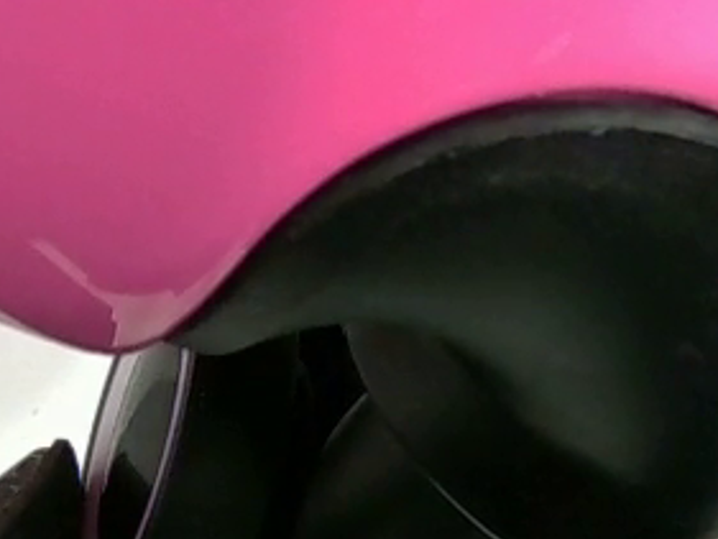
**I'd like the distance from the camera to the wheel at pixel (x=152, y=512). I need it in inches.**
approx. 4.4 inches

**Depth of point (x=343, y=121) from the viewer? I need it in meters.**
approx. 0.059 meters

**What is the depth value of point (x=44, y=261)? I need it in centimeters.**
approx. 6.4 centimeters

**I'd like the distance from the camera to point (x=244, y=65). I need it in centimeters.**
approx. 5.5 centimeters

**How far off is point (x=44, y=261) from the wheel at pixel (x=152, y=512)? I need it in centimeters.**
approx. 5.6 centimeters

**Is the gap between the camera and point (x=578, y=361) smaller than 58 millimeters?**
no

